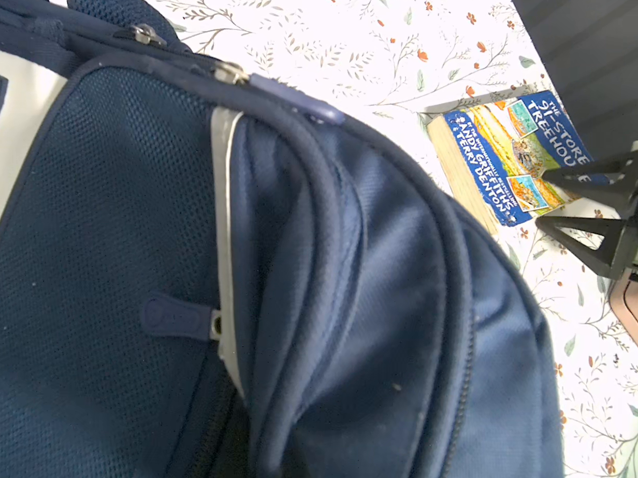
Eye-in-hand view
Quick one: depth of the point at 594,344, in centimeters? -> I'd say 46.4 cm.
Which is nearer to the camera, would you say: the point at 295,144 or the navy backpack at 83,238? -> The point at 295,144, it seems.
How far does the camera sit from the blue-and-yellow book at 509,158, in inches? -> Maybe 16.4 in.
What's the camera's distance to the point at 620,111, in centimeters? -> 55.4 cm, roughly.
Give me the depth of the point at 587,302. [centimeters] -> Around 47.4 cm.
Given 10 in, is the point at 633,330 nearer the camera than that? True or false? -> False.
